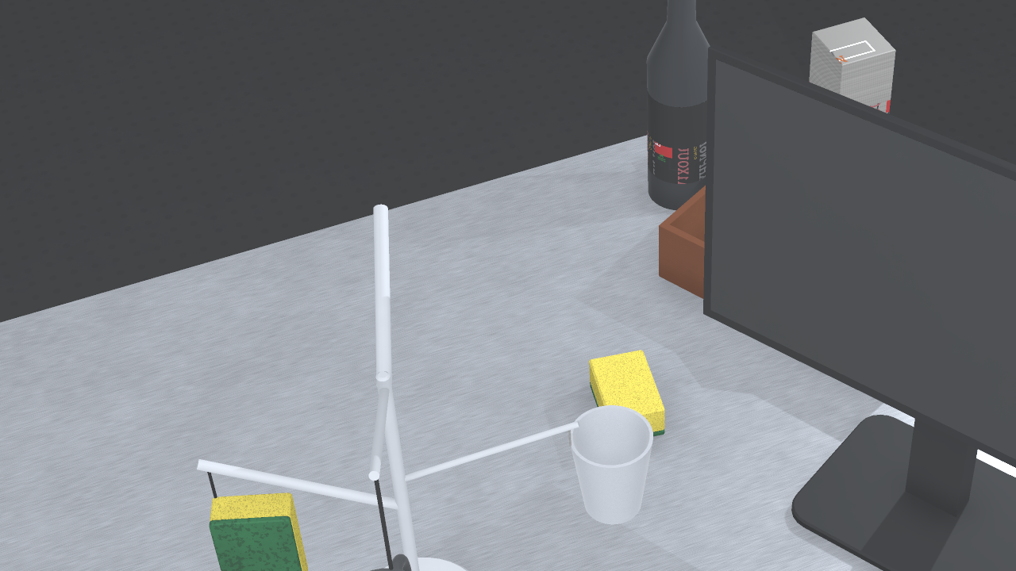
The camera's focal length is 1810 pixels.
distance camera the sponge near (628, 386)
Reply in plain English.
Roughly 6.0 feet.
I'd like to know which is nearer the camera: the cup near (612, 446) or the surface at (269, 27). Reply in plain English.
Should be the cup near (612, 446).
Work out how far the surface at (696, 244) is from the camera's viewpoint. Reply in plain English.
I'd say 6.3 feet.
